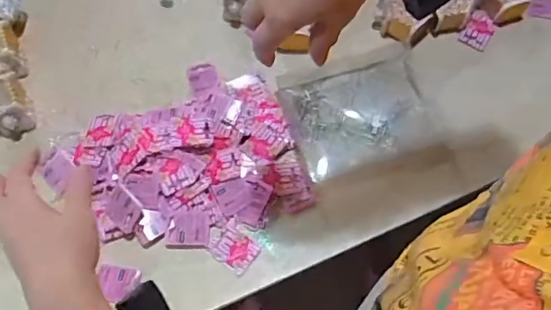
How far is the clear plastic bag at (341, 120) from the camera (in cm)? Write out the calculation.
Opposite edges: (291, 128), (420, 91)
Real size ≈ 20.0 cm
Size in the image = √((420 − 291)² + (128 − 91)²) = 134 px
Focal length ≈ 500 px
Distance from the camera = focal length × real size ÷ size in the image = 500 × 20.0 ÷ 134 = 74.6 cm
